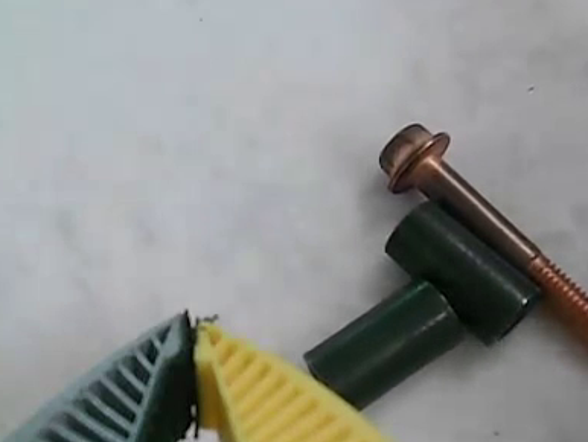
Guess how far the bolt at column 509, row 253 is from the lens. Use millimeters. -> 182 mm
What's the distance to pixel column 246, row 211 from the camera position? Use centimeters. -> 20.6 cm
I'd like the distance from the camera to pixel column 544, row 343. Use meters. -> 0.179 m
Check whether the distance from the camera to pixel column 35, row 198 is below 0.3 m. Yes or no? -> Yes
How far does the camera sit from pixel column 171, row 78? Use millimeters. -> 225 mm
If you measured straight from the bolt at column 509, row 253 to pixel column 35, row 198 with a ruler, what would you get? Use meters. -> 0.142 m
